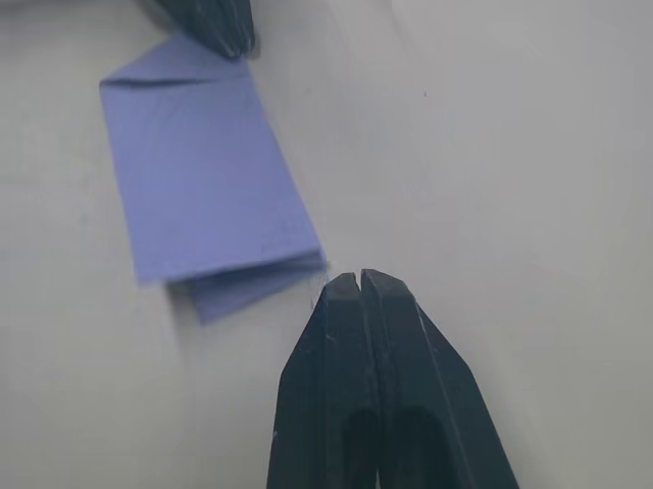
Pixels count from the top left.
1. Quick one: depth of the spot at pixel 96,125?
12.8 cm
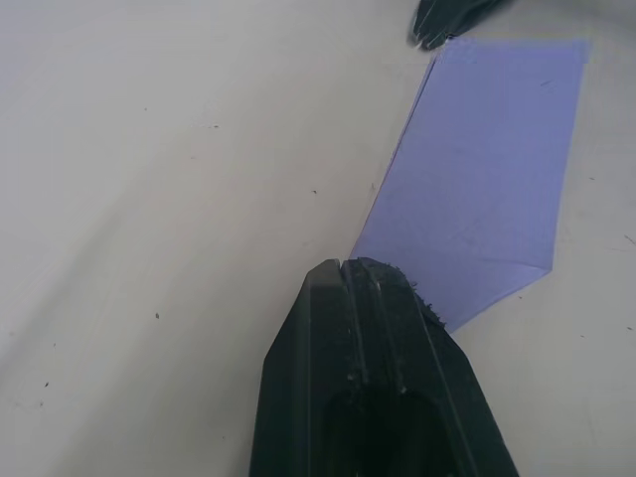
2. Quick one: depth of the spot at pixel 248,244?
12.6 cm
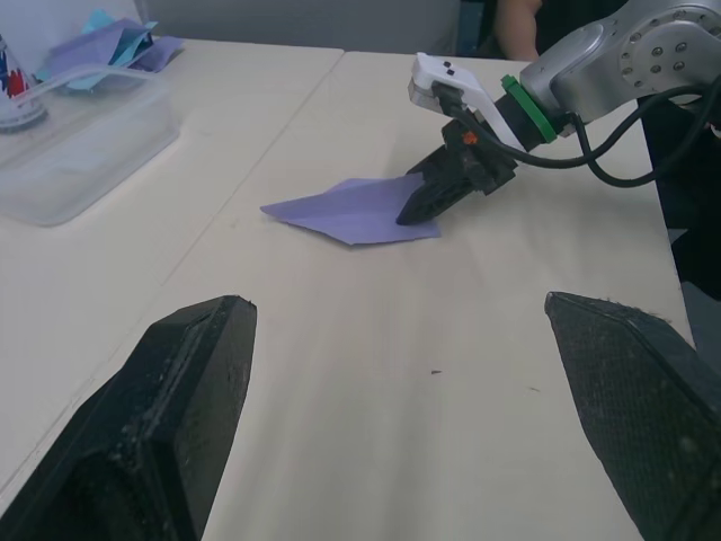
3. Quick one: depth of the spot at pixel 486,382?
28.2 cm
